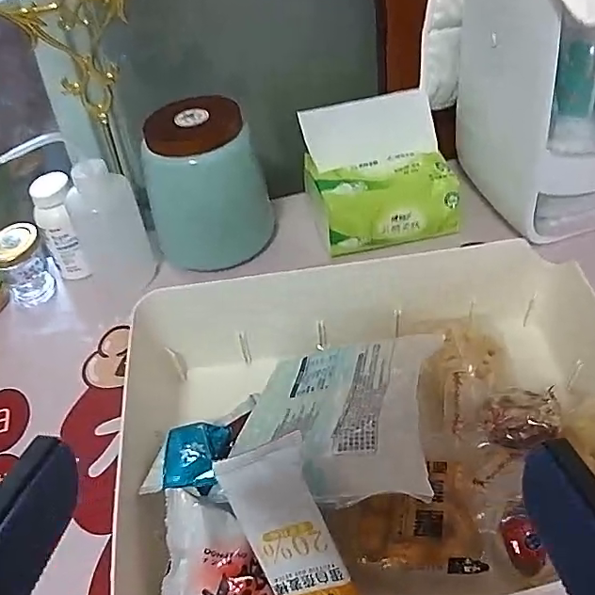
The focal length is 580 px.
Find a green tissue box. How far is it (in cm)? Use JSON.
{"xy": [382, 187], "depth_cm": 50.6}
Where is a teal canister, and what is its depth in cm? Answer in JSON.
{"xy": [208, 184], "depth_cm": 47.7}
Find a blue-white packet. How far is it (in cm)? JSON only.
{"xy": [192, 458], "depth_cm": 33.3}
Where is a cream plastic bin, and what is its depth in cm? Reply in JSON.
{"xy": [494, 268], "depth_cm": 41.6}
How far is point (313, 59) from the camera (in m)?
0.565
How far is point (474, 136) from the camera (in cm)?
53.3
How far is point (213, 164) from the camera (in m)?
0.467
